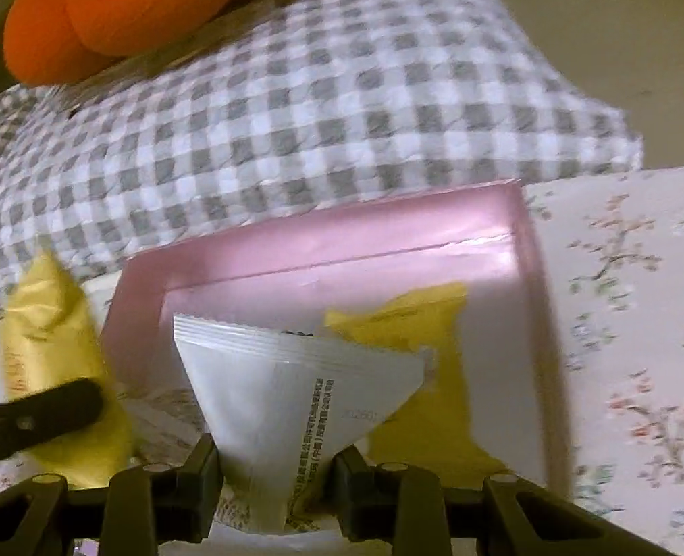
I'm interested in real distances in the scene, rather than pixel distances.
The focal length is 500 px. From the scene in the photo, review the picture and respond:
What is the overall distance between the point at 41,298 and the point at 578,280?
262 millimetres

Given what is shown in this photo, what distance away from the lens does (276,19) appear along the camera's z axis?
0.398 meters

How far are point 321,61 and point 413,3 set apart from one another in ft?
0.337

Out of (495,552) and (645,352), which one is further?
(645,352)

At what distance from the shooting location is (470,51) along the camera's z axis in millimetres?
307

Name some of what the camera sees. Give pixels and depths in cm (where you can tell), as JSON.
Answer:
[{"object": "yellow packet", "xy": [438, 418]}, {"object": "pink box", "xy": [333, 239], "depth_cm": 30.2}, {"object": "white snack packet", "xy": [298, 384], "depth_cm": 11.4}]

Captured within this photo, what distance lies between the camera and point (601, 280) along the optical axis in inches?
10.05

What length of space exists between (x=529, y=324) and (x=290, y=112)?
0.196m

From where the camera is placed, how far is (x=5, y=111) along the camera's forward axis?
587mm

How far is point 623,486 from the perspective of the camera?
19.1cm

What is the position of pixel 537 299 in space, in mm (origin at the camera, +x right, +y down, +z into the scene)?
(94, 8, 228)

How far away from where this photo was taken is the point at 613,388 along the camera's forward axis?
219 millimetres

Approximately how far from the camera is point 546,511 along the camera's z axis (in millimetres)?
77

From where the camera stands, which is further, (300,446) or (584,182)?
(584,182)

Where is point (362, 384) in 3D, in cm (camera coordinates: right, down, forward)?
(0.5, 2.4, 11.4)

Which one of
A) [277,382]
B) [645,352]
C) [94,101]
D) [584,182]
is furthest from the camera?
[94,101]

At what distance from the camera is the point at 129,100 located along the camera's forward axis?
390mm

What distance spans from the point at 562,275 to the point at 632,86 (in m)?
0.830
